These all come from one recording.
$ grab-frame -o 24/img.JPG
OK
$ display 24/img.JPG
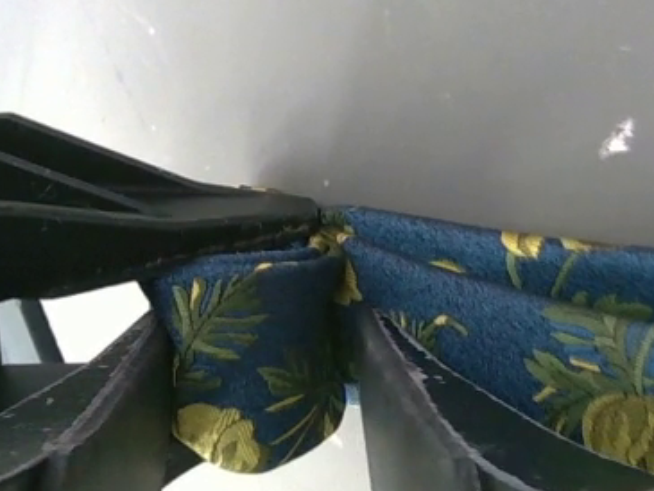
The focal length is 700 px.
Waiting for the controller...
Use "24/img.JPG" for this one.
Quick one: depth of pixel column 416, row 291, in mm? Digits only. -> 127
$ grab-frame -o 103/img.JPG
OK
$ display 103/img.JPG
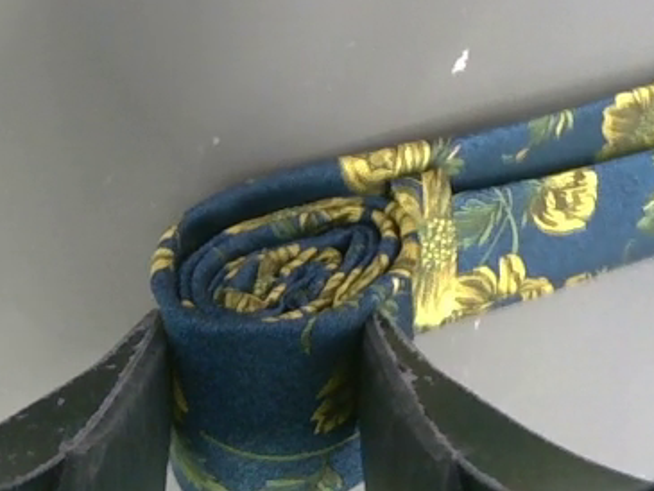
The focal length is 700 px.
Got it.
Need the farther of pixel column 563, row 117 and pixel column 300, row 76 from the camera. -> pixel column 563, row 117
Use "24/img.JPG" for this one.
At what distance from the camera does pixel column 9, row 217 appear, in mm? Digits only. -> 109
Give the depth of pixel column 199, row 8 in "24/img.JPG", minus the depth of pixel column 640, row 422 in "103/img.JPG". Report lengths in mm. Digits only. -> -81
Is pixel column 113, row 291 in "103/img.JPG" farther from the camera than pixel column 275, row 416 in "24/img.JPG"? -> Yes
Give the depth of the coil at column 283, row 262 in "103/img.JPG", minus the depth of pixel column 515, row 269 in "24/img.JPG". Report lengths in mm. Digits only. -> 36
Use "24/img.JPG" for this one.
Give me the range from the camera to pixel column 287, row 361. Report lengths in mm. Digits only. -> 134
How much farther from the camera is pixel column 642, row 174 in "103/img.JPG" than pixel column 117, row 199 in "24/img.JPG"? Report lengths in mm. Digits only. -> 70
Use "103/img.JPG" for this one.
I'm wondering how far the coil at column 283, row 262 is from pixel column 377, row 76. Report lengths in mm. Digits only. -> 57
